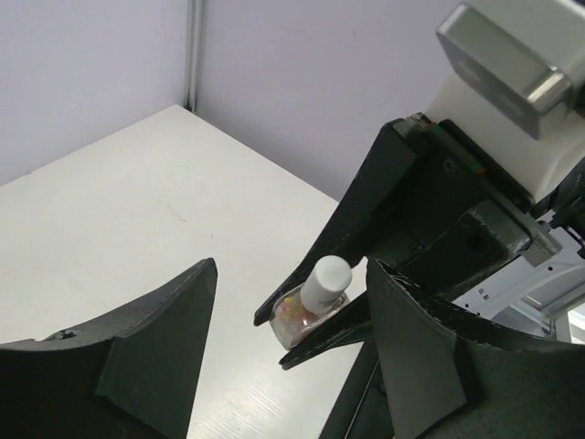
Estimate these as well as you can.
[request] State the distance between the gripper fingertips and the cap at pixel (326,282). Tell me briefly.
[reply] Something like 0.017 m.
